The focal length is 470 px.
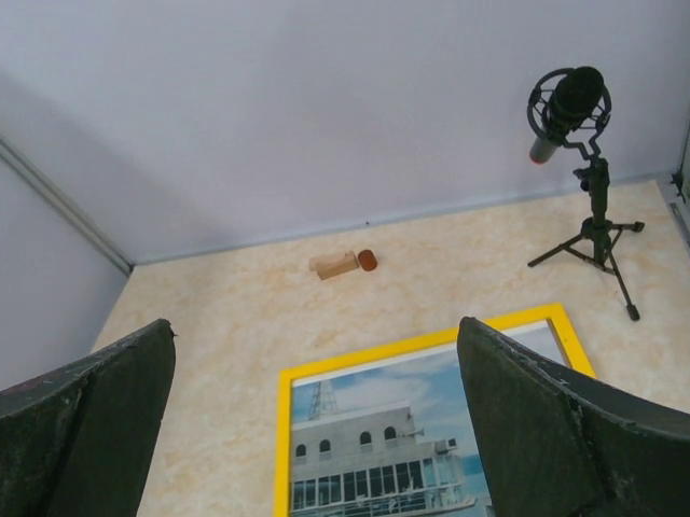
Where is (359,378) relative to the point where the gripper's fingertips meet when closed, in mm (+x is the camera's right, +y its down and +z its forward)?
(31, 163, 567)

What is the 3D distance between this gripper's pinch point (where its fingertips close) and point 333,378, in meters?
0.606

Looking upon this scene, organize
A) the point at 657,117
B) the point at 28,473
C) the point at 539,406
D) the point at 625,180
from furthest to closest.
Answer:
the point at 625,180, the point at 657,117, the point at 539,406, the point at 28,473

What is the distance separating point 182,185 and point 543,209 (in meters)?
0.694

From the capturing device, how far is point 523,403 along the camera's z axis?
101 millimetres

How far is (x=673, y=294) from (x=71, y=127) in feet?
3.424

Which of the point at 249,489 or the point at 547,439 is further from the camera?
the point at 249,489

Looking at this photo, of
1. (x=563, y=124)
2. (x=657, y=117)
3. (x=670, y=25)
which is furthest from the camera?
(x=657, y=117)

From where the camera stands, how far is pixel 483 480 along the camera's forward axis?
1.854 ft

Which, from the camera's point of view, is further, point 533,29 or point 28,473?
point 533,29

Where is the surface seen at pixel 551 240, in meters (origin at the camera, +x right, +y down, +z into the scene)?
(0.332, -0.029, 0.761)

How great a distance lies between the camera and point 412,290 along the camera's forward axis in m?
0.793

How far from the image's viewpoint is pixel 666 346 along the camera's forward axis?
1.952 ft

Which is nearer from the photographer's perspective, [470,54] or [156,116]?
[470,54]

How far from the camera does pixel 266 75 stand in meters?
0.754

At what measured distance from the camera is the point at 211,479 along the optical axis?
688mm

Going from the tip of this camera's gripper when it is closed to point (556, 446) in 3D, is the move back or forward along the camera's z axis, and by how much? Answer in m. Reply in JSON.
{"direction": "back", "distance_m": 0.062}

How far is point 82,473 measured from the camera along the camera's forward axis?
8.8 cm

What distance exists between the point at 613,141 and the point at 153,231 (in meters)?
0.939

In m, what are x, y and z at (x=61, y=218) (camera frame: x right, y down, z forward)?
(-0.644, -0.092, 1.031)

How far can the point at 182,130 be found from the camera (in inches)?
33.57

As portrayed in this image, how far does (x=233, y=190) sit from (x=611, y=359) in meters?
0.715

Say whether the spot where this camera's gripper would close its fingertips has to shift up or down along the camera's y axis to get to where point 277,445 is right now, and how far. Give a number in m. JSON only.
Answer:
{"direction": "down", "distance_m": 0.255}

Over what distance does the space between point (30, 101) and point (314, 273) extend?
24.38 inches

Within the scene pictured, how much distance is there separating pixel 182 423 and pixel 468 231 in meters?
0.596

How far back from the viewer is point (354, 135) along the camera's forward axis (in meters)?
0.815

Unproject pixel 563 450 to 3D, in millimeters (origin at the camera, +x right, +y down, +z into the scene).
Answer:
(39, 35, 84)
